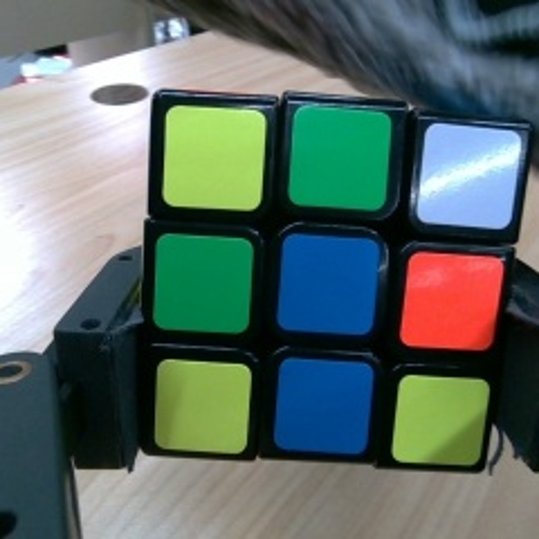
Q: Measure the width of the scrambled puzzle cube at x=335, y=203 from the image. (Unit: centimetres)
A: Approx. 5.8cm.
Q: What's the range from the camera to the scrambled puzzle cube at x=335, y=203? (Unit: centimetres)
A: Approx. 7.5cm.
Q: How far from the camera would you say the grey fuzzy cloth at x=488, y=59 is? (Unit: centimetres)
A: Approx. 9.2cm.
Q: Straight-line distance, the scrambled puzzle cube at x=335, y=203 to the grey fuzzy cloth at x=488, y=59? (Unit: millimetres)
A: Approx. 46mm.
